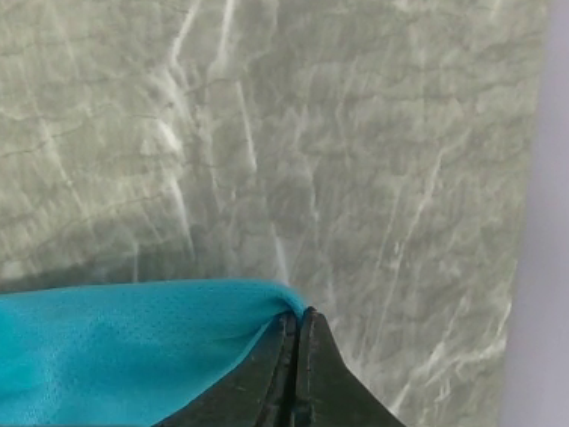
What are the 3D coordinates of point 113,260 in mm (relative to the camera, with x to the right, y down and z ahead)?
(-47, 13, 168)

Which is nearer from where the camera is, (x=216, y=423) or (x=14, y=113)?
(x=216, y=423)

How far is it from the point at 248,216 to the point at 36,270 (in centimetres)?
6.1

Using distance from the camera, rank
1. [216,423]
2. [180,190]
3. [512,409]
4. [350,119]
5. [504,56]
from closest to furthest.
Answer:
[216,423] < [180,190] < [350,119] < [504,56] < [512,409]

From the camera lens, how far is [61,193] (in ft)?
0.522

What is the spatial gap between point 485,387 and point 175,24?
7.45 inches

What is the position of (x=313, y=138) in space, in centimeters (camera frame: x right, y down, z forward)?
(0.9, -2.4, 19.0)

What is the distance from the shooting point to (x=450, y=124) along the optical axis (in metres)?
0.215

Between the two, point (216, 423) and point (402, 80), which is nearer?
point (216, 423)

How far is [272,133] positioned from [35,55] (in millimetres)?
67

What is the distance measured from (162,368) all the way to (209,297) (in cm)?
2.4

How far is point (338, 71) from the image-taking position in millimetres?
190

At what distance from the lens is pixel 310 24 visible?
0.183 meters

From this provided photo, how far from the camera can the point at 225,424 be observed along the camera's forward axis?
79 millimetres

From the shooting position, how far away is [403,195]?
210mm

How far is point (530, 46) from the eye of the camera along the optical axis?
0.226m

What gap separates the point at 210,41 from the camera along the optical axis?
0.560 feet
